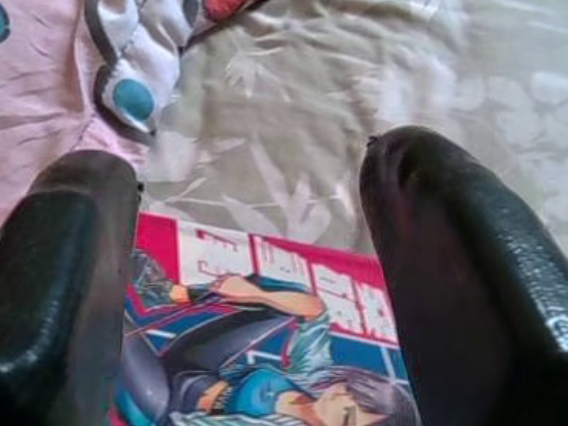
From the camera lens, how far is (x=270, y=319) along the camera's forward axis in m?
0.335

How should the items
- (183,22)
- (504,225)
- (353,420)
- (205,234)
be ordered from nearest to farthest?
(504,225) → (353,420) → (205,234) → (183,22)

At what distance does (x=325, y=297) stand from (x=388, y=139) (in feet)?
0.832

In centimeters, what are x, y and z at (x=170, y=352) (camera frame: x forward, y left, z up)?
(32.2, 6.1, -7.5)

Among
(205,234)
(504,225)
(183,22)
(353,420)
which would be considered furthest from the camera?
(183,22)

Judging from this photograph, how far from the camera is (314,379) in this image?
1.034ft

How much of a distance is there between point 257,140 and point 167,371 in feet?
0.556

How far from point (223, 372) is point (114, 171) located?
0.815ft

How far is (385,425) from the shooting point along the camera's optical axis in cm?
30.1

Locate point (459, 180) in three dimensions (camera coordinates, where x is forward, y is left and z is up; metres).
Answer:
(0.074, -0.020, 0.004)

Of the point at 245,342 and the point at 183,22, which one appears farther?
the point at 183,22

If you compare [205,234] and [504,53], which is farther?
[504,53]

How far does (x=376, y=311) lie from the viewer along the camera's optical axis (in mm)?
337

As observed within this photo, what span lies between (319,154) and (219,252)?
98 mm

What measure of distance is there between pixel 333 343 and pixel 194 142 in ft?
0.564

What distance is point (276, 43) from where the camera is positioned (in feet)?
1.528

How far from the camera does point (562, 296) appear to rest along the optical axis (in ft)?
0.204

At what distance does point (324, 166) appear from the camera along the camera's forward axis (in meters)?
0.400

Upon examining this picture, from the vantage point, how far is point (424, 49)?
0.460m

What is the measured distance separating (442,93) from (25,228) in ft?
1.321

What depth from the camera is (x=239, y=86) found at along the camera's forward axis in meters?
0.442

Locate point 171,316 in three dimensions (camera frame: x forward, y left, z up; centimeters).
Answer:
(33.5, 6.3, -5.7)
